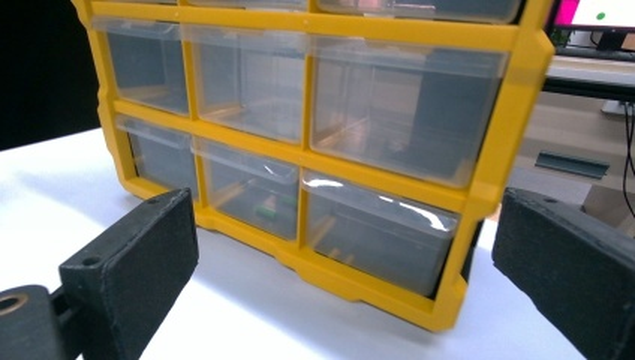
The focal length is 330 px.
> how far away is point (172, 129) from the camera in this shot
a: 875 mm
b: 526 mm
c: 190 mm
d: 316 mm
d
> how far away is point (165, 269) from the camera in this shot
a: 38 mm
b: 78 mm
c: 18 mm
b
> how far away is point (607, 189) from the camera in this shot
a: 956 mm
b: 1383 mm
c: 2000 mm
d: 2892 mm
b
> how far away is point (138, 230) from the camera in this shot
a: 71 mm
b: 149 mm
a
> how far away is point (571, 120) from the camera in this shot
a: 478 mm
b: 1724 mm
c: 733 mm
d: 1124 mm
d
